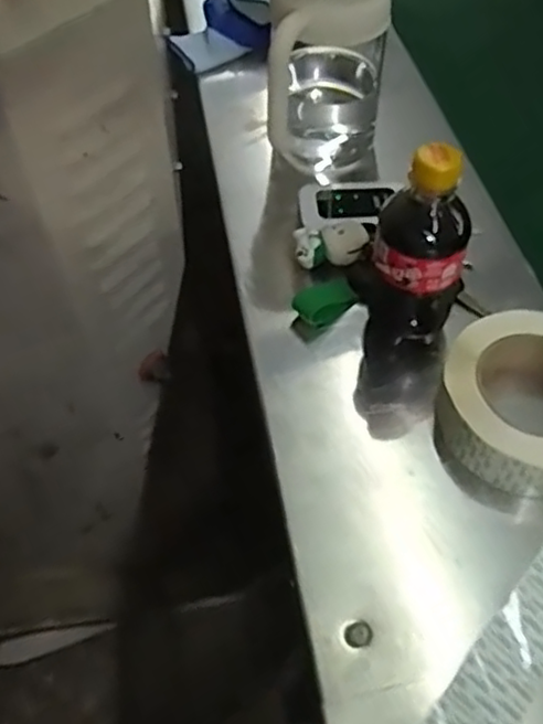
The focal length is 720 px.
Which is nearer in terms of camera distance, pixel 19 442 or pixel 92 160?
pixel 92 160

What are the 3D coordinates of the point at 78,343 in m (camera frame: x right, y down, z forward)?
(-0.189, -0.019, 0.723)

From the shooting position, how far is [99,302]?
68.1cm

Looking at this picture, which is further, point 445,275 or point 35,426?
point 35,426

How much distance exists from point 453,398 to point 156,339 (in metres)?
0.411

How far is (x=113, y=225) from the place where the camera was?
62.8 cm

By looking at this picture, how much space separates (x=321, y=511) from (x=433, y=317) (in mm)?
156

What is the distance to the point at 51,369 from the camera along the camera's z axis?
2.442ft

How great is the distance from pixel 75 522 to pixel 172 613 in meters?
0.202

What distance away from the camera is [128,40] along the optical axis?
524 millimetres

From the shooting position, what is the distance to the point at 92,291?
0.666 m

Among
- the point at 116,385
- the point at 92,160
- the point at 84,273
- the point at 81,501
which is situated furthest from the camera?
the point at 81,501

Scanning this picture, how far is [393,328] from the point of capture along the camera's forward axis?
520 mm

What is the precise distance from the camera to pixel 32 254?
606 mm

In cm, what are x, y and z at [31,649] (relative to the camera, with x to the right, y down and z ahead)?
(-33.2, 39.6, 106.6)

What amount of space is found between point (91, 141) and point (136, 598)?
2.688 ft

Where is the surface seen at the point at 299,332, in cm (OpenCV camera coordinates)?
(2.2, -2.3, 55.6)

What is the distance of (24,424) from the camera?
0.803 metres

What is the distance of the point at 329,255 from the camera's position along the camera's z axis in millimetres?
563

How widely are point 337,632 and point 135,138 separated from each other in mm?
411

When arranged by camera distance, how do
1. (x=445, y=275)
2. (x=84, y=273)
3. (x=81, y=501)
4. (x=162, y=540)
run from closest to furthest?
(x=445, y=275) → (x=84, y=273) → (x=81, y=501) → (x=162, y=540)

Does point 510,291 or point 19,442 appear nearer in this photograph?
point 510,291

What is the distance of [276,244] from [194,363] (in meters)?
0.600
